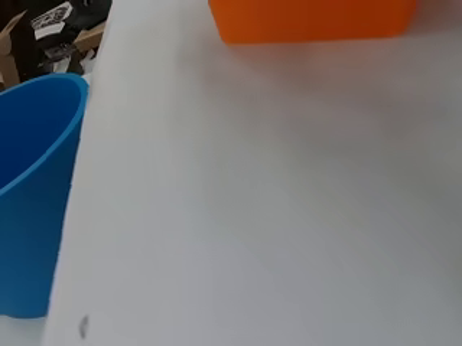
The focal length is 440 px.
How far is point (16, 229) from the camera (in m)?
0.27
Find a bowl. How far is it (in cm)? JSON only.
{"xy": [33, 195], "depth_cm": 26.7}
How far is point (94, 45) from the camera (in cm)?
112.5
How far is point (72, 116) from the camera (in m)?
0.39
